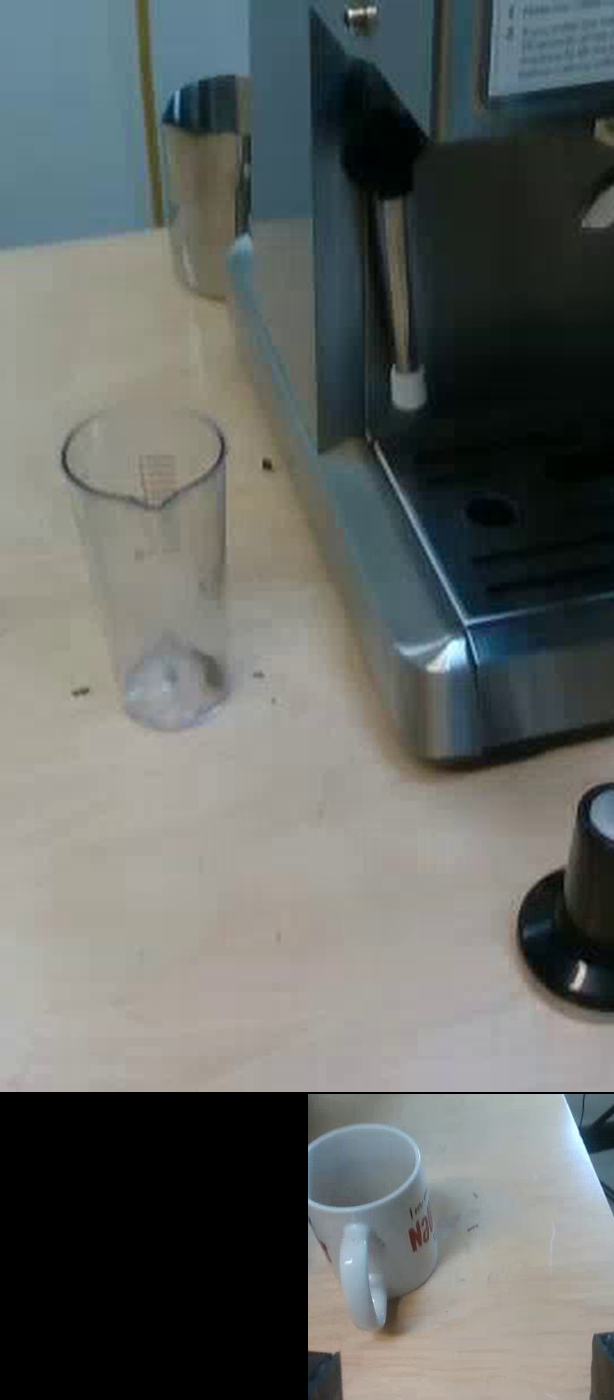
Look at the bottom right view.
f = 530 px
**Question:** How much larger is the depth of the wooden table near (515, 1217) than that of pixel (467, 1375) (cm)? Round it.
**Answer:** 9

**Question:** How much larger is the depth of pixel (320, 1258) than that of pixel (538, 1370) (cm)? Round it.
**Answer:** 8

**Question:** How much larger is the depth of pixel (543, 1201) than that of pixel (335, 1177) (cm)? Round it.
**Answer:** 6

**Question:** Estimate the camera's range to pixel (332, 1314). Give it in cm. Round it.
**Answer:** 38

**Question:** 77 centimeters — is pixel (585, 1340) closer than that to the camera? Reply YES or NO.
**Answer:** YES.

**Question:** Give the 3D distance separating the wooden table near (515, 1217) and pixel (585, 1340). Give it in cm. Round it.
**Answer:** 12

